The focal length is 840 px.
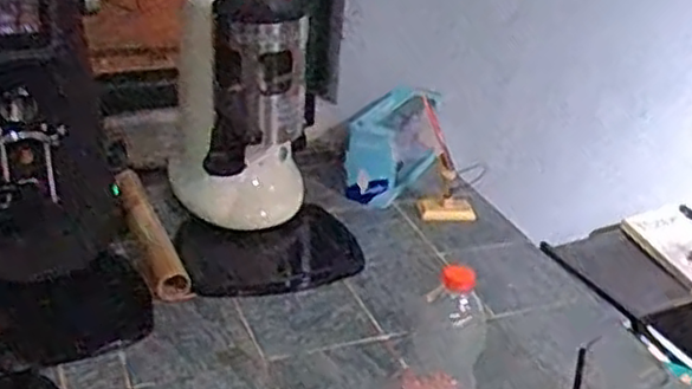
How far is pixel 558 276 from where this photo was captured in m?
1.205

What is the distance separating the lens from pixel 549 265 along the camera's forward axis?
1.231m

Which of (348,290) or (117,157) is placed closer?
(348,290)

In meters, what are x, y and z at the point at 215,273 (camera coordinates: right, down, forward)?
(-0.192, 0.117, 1.233)

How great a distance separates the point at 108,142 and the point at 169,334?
362mm

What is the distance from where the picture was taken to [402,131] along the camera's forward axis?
1379 millimetres

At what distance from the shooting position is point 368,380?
94.5 cm

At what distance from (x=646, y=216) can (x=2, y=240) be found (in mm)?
1313

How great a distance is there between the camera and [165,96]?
55.87 inches

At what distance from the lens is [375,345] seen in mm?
1010

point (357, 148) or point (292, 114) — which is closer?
point (292, 114)

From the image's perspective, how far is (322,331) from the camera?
40.65 inches

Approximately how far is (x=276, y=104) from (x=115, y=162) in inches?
11.90

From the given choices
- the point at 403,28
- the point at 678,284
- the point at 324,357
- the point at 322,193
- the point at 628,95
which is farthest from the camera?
the point at 628,95

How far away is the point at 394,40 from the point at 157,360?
800 millimetres

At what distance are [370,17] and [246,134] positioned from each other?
18.61 inches

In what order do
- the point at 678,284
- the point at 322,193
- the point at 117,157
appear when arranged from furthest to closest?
the point at 678,284
the point at 322,193
the point at 117,157

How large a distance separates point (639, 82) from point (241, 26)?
1.178 metres

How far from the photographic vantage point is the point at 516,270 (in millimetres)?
1184

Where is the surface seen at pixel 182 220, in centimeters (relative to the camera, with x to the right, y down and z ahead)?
(-23.5, 3.7, 119.8)

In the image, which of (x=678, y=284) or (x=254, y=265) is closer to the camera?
(x=254, y=265)

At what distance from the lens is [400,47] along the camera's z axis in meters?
1.539

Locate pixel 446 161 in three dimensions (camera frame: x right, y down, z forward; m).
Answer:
(0.152, -0.050, 1.277)
